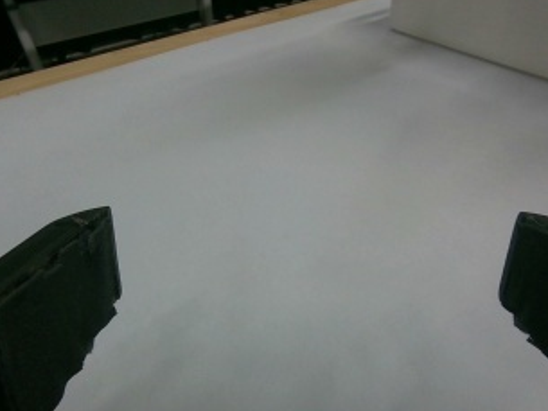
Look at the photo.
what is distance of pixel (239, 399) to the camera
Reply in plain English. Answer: Around 15.1 centimetres.
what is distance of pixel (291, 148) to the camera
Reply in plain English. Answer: Around 27.9 centimetres.
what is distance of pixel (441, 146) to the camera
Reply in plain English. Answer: Around 28.0 centimetres.
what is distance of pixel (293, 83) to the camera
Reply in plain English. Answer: Around 35.7 centimetres.
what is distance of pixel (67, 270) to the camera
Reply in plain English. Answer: Around 7.1 centimetres.
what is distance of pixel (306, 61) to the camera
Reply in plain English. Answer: Around 39.3 centimetres.
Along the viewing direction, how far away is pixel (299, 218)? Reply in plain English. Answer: Pixel (299, 218) sits about 22.7 centimetres away.
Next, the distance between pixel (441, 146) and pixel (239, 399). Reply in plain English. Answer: I'd say 22.0 centimetres.
